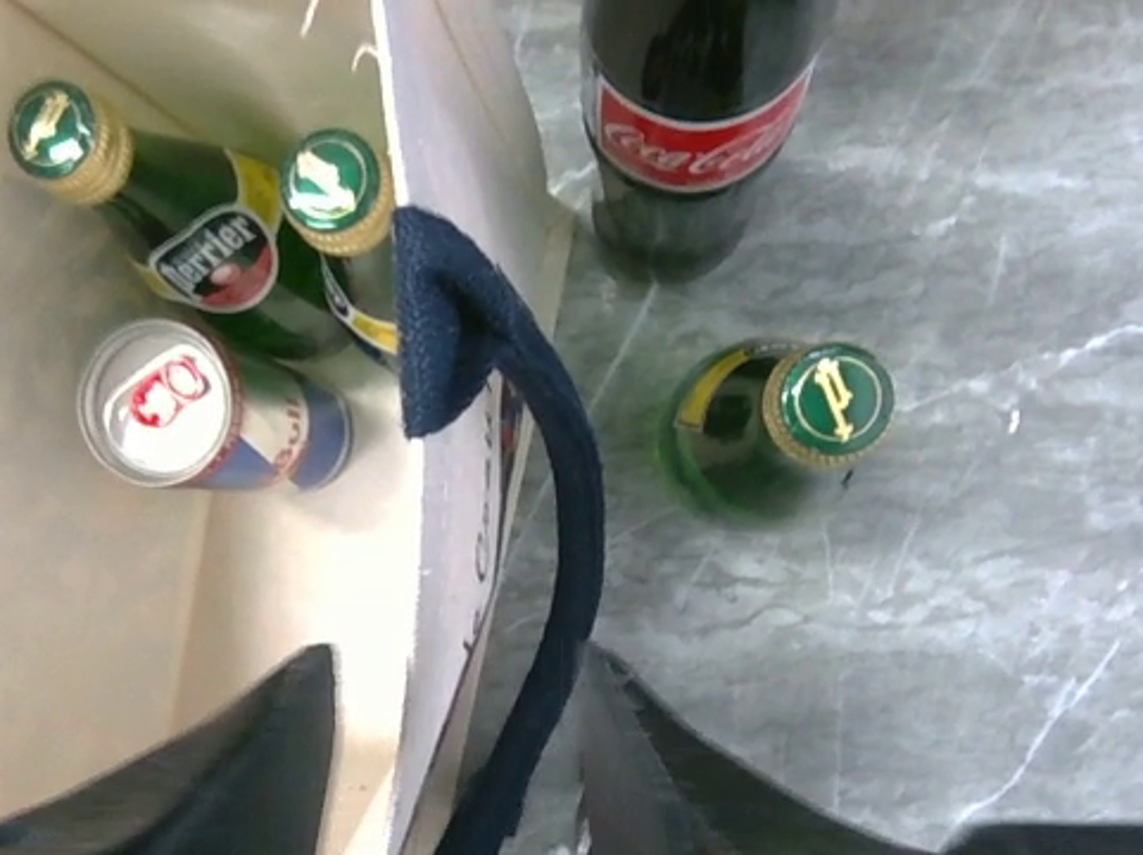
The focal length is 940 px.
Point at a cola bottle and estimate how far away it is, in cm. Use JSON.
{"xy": [697, 74], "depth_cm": 21.4}
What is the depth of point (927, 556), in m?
0.39
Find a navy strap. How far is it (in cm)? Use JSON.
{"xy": [464, 324], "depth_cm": 15.4}
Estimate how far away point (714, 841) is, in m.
0.07
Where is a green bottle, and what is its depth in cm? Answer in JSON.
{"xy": [771, 419], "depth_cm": 22.1}
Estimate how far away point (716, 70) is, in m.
0.21
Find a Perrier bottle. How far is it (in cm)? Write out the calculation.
Location: (196, 210)
Opposite edges: (144, 274), (229, 151)
Apparent span = √((229 - 144)² + (274 - 151)²) = 150 px
Actual span ≈ 4.7 cm
Depth = focal length × actual span / apparent span = 940 × 4.7 / 150 = 29.5 cm
